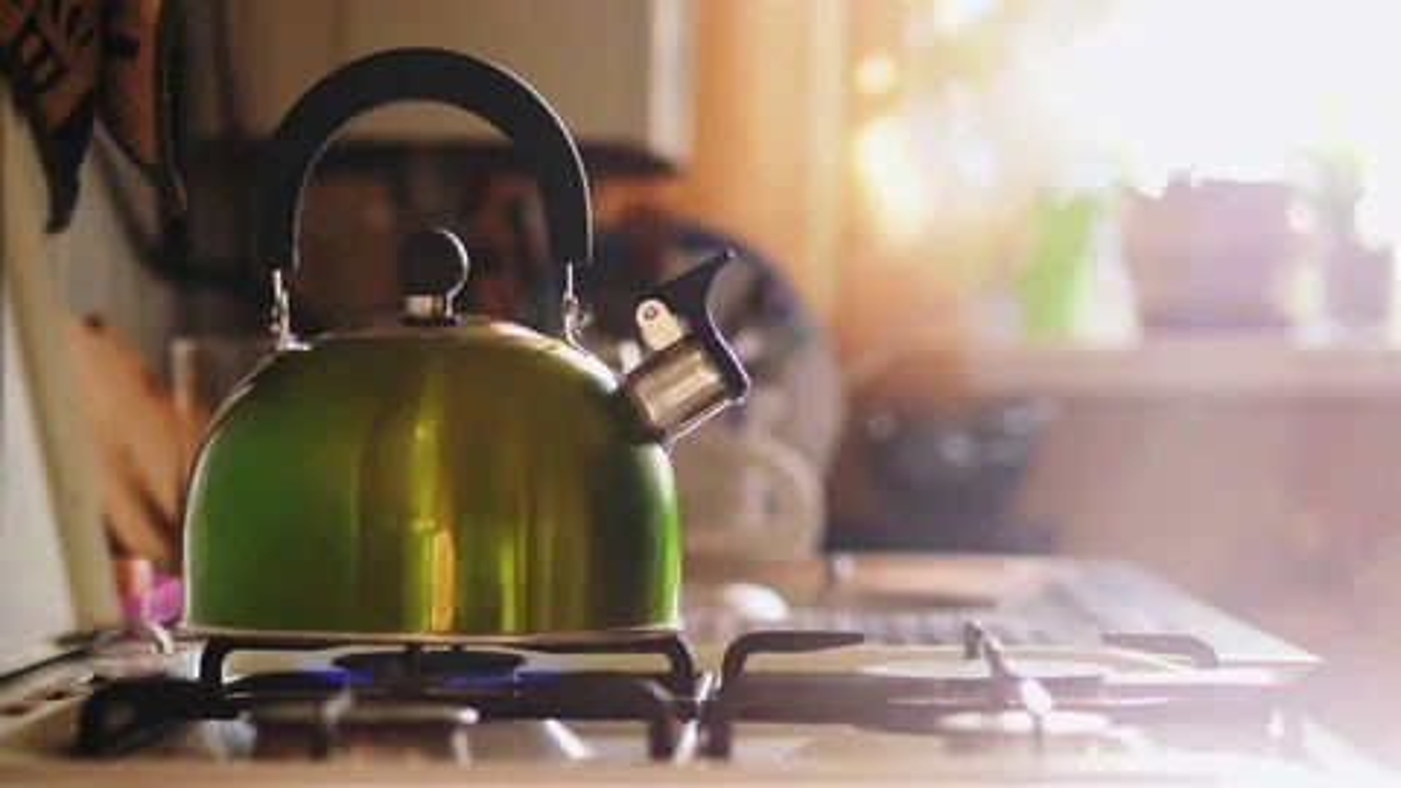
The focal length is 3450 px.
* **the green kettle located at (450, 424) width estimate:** 0.22 m
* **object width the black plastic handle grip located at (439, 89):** 0.12 m
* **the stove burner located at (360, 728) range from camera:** 1.16 m
